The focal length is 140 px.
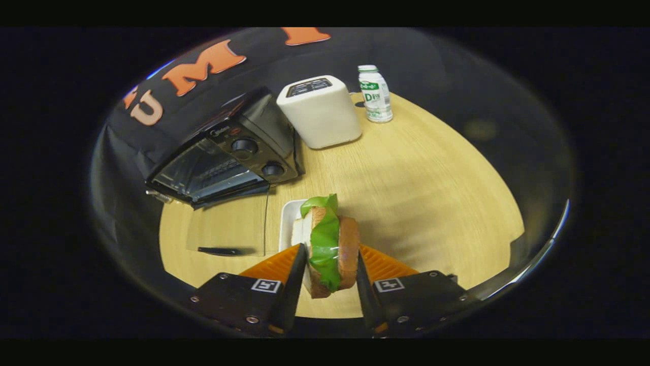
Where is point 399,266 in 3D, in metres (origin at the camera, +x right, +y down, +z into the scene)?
(0.075, 0.060, 0.077)

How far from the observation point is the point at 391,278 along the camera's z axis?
6.2cm

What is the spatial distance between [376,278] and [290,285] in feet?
0.207

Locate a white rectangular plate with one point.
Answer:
(290, 218)

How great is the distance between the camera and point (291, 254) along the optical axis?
0.386 ft

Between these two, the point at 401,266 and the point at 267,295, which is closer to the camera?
the point at 267,295

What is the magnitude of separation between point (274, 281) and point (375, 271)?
7.4 cm

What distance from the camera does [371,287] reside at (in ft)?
0.199

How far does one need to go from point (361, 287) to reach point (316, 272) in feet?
0.143

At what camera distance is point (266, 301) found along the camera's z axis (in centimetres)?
5.0

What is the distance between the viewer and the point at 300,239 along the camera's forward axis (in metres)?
0.147

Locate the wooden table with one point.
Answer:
[416, 193]

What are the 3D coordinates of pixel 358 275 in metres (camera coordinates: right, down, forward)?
(0.041, 0.069, 0.091)

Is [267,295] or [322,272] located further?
[322,272]

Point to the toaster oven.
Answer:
(224, 152)

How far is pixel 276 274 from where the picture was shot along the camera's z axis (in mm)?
84

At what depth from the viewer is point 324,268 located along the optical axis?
0.330ft

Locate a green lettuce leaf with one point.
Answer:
[325,244]

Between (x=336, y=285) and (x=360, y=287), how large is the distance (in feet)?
0.086

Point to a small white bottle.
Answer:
(375,94)

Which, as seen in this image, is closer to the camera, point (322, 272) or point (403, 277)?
point (403, 277)

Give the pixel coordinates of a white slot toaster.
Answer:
(320, 112)

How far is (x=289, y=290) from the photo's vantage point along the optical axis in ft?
0.250
